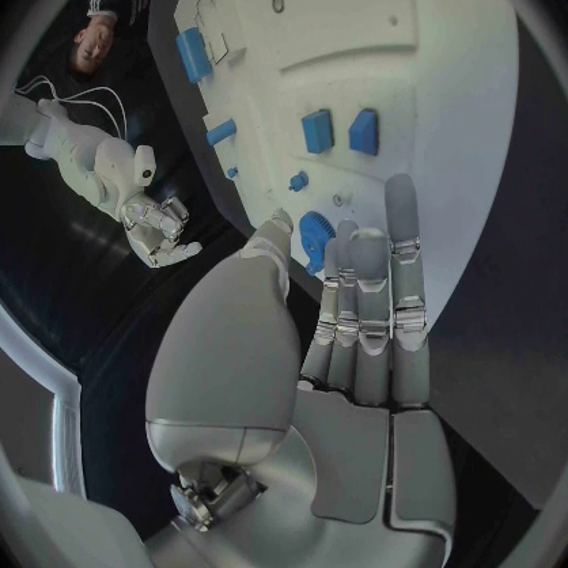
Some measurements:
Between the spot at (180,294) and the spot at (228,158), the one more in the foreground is the spot at (228,158).
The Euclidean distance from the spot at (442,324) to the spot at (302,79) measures 210 mm.
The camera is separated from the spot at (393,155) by 92 mm.
